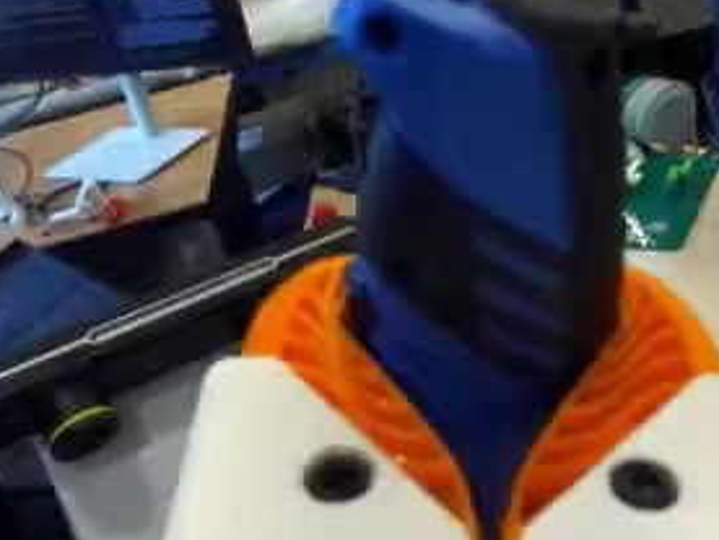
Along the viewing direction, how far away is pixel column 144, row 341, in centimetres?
29.4 centimetres
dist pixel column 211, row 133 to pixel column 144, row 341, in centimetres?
141.2 centimetres
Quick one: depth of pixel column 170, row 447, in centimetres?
29.4 centimetres
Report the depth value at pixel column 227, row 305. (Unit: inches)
12.2 inches
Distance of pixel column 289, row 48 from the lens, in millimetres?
1967 millimetres
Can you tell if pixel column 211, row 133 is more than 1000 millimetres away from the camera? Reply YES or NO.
YES
